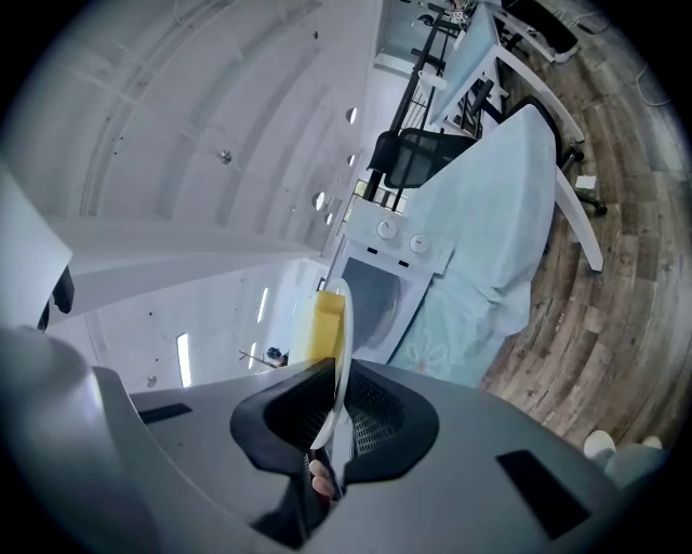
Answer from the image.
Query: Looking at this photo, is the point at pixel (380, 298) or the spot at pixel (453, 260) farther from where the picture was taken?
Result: point at pixel (380, 298)
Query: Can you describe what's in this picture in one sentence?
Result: A fisheye wrist view shows a gripper holding a pale plate with a yellow block-like item, near a white appliance with two knobs on a table with a light blue cover, in a room with office chairs.
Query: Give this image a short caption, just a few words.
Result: Gripper holding a plate indoors
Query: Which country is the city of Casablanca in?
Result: Morocco
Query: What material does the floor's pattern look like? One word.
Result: Wood
